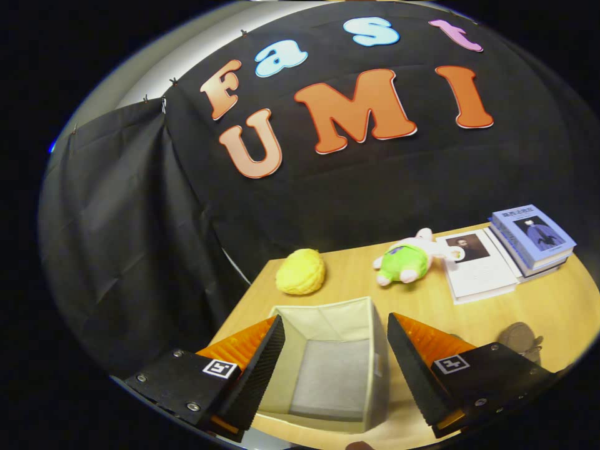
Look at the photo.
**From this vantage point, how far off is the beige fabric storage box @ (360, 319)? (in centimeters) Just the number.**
30.8

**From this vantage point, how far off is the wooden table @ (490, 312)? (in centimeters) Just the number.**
24.8

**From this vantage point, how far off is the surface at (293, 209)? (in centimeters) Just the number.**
88.9

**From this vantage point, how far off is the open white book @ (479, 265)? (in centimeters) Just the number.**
35.1

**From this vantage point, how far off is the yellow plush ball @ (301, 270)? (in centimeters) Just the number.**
59.0

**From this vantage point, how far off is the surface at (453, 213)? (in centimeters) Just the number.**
61.3

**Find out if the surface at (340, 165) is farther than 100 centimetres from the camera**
nope

